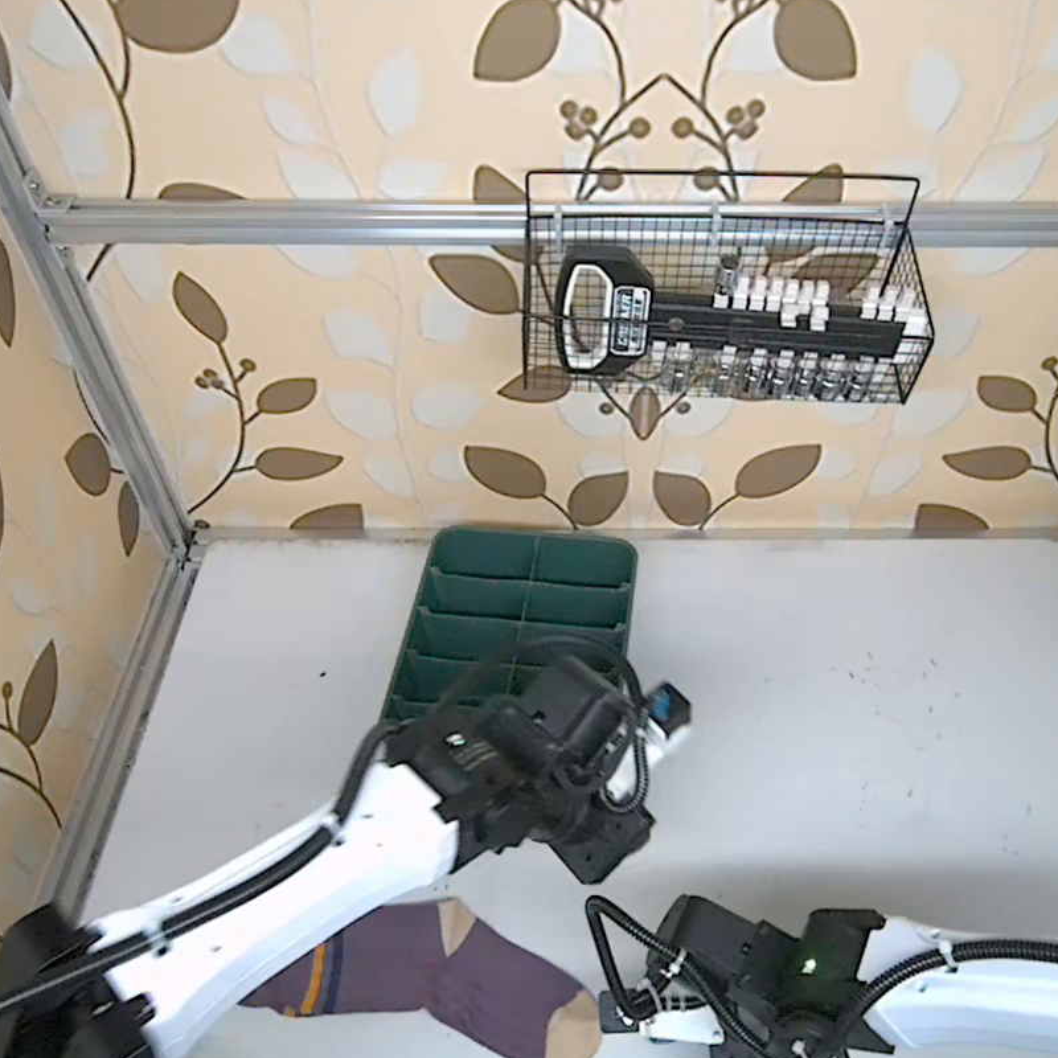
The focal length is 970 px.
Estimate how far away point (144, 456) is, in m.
1.150
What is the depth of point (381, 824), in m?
0.517
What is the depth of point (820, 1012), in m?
0.587
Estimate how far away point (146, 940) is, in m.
0.435
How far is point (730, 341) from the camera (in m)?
0.860
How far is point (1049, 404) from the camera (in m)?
1.111
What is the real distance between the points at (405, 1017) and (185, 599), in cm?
59.2
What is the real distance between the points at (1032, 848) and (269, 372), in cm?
94.9
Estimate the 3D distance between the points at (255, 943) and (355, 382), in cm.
77.3
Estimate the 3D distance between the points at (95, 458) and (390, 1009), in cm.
69.5
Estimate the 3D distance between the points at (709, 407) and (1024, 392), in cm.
35.2
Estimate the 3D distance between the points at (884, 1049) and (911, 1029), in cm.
2.7
